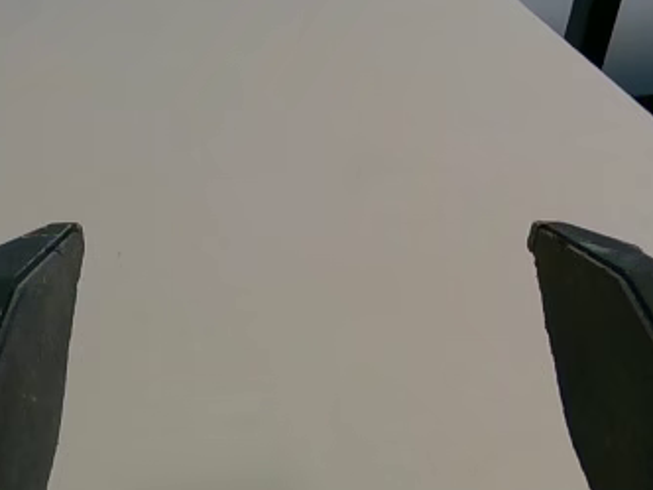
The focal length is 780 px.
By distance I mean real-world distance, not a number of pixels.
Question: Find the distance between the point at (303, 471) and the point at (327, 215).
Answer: roughly 116 mm

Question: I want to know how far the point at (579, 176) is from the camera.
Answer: roughly 335 mm

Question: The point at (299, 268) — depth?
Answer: roughly 276 mm

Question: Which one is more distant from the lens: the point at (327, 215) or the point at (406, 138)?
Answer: the point at (406, 138)

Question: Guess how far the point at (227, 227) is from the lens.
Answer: roughly 291 mm

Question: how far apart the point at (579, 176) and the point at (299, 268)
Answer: roughly 134 mm

